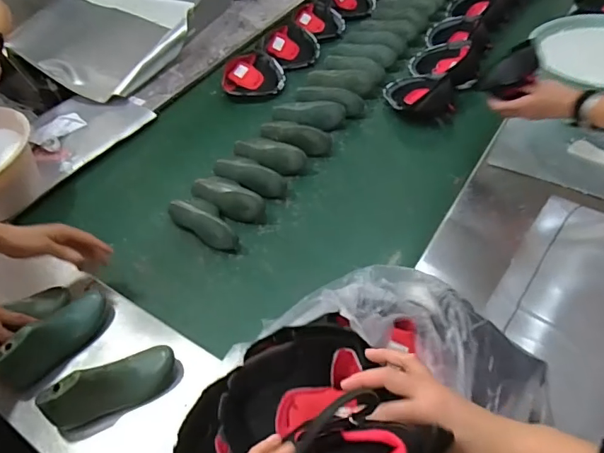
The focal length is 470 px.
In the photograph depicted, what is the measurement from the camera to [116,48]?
1458 mm

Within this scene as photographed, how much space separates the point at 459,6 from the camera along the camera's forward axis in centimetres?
142.7

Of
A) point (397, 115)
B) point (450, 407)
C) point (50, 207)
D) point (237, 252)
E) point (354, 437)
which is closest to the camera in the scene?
point (354, 437)

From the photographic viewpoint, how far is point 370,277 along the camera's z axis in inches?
23.91

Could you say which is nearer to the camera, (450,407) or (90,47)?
(450,407)

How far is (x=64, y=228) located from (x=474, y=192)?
29.64 inches

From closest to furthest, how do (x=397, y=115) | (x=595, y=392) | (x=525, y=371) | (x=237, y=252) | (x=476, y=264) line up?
(x=525, y=371)
(x=595, y=392)
(x=476, y=264)
(x=237, y=252)
(x=397, y=115)

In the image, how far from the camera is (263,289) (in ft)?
2.834

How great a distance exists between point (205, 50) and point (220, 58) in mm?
53

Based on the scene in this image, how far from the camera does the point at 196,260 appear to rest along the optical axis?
0.909 meters

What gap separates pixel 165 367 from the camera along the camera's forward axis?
70.9cm

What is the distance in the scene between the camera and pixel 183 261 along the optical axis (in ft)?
2.994

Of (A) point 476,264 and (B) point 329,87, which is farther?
(B) point 329,87

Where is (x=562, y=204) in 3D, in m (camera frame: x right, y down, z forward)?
(0.468, -0.039, 0.839)

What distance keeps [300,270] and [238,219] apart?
0.181m

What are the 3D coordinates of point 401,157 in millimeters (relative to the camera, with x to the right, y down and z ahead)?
(226, -157, 1063)

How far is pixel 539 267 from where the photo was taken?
30.73 inches

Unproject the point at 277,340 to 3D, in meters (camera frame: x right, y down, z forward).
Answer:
(-0.028, 0.132, 0.543)

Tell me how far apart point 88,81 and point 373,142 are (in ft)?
2.730

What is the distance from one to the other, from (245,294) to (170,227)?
0.736ft

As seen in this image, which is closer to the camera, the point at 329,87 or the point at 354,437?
the point at 354,437

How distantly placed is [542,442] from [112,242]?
0.817 metres

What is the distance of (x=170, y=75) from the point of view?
130.9 centimetres
